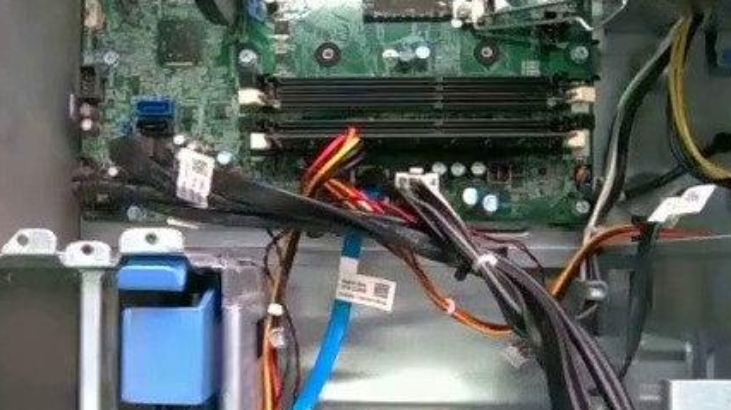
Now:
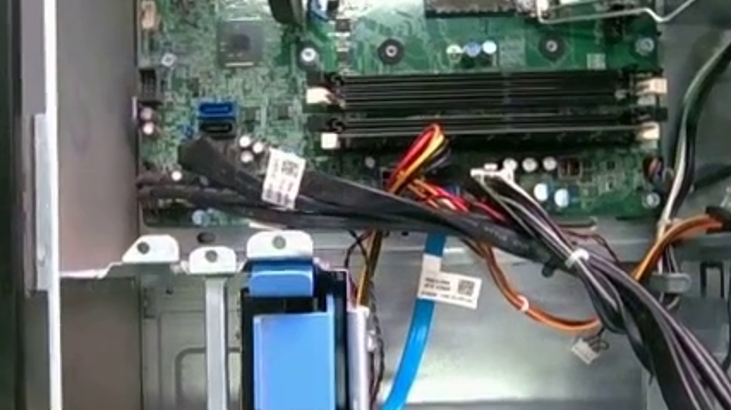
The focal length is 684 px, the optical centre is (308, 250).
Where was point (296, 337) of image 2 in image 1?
[165, 330]
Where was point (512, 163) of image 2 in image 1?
[441, 167]
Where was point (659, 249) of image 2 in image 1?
[582, 256]
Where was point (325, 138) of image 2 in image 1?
[254, 138]
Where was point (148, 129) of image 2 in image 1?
[86, 125]
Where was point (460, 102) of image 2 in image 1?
[393, 105]
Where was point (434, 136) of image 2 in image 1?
[348, 138]
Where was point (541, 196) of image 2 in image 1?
[470, 200]
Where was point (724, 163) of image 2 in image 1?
[659, 173]
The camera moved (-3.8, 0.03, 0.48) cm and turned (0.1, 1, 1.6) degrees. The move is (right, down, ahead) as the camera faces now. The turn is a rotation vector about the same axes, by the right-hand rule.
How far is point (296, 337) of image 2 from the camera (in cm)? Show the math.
In image 1: (165, 330)
Lens distortion: small
Corrected for the turn = (165, 330) rotated by (-0.1, -1, -1.6) degrees = (155, 336)
Parallax in x = 155 − 296 = -141 px
Pixels from centre = 155 − 308 = -153 px
Depth = (focal length × move right − pixels from centre × move ahead) / parallax = (684 × (-3.8) − (-153) × 0.48) / (-141) = (-2599.2 − (-73.44)) / (-141) = -2525.76 / (-141) = 17.9 cm
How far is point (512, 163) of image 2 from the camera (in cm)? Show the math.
In image 1: (441, 167)
Lens distortion: small
Corrected for the turn = (441, 167) rotated by (-0.1, -1, -1.6) degrees = (426, 165)
Parallax in x = 426 − 512 = -86 px
Pixels from centre = 426 − 308 = 118 px
Depth = (focal length × move right − pixels from centre × move ahead) / parallax = (684 × (-3.8) − 118 × 0.48) / (-86) = (-2599.2 − 56.64) / (-86) = -2655.84 / (-86) = 30.9 cm
